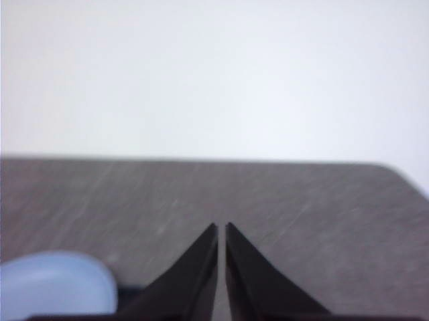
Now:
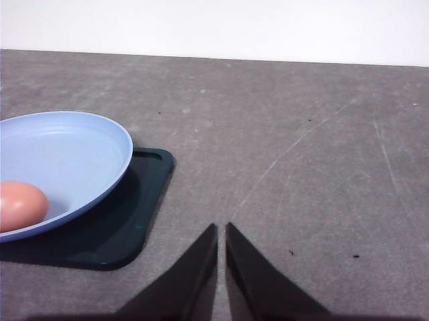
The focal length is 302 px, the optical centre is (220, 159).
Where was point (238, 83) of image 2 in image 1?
[207, 190]
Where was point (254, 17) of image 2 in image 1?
[218, 128]
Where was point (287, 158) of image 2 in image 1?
hidden
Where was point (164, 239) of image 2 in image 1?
out of view
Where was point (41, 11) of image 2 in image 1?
[20, 122]
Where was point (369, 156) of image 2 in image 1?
[319, 275]
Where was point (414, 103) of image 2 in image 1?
[354, 208]
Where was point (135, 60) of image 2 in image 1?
[110, 165]
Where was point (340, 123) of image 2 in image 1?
[295, 236]
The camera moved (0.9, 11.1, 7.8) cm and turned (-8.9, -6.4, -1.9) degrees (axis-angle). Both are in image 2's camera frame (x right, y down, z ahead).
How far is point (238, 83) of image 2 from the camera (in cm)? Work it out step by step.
Same point in image 1: (207, 190)
Lens distortion: small
Corrected for the turn = (207, 190) rotated by (8.9, 6.4, 1.9) degrees = (241, 143)
Parallax in y = 143 - 83 = 60 px
Pixels from centre = 143 - 159 = -16 px
Depth = (focal length × move down - pixels from centre × move ahead) / parallax = (302 × 11.1 - (-16) × 7.8) / 60 = (3352.2 - (-124.8)) / 60 = 3477 / 60 = 58.0 cm
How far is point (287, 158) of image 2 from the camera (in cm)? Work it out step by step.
Same point in image 1: hidden, so can't triangulate
Estimated depth ≈ 37.1 cm
